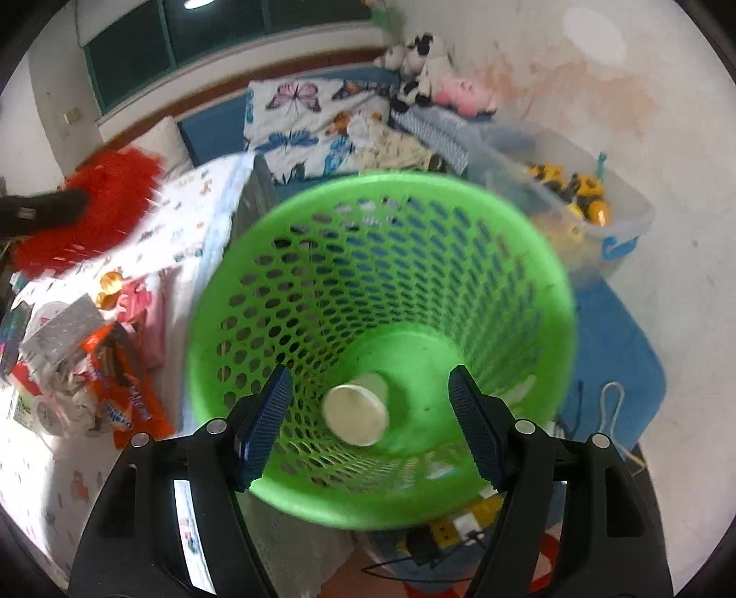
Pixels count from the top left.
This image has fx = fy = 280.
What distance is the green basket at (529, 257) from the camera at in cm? Approx. 17.1 cm.
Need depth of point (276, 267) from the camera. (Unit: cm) Approx. 26.6 cm.
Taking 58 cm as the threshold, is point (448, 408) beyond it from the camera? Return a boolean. False
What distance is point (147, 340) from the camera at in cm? Approx. 18.3 cm.
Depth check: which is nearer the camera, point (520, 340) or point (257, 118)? Point (520, 340).
